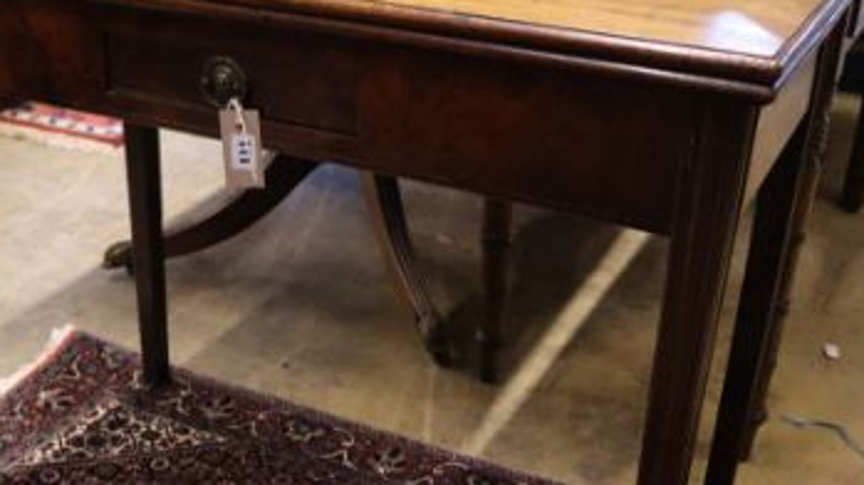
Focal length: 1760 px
The range from the camera to the mahogany table seen at (387,87) is 1.5 metres.
